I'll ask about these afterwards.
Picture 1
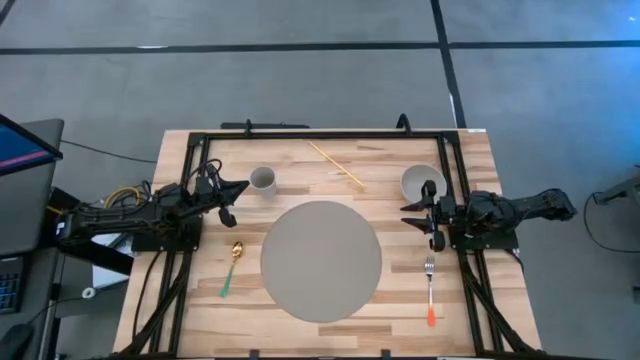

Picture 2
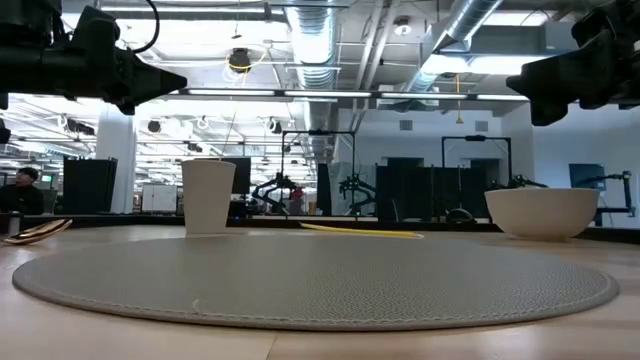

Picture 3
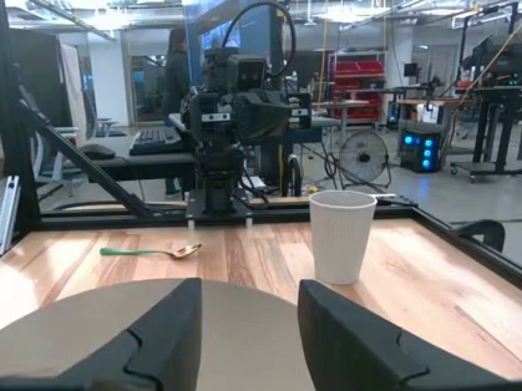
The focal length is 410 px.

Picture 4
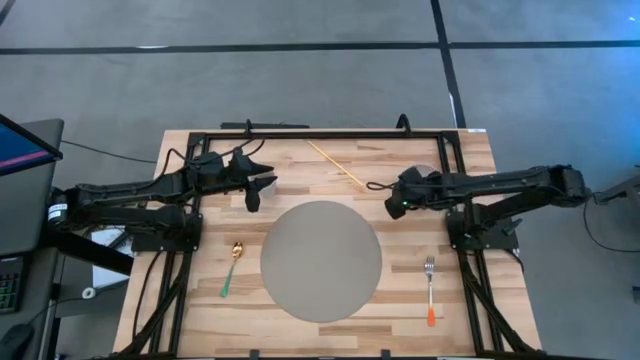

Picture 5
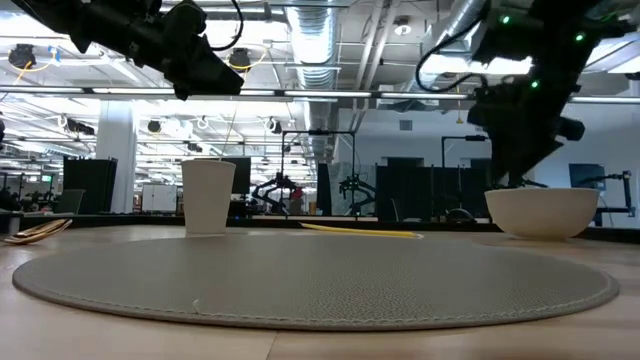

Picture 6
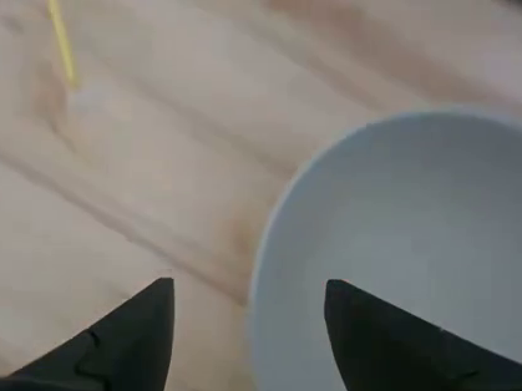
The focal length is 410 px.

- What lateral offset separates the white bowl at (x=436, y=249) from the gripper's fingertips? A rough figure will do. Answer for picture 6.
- Roughly 10 centimetres to the right.
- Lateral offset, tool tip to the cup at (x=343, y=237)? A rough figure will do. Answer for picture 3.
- It's 15 centimetres to the right.
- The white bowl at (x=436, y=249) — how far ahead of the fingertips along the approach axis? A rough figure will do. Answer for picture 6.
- The white bowl at (x=436, y=249) is 9 centimetres ahead.
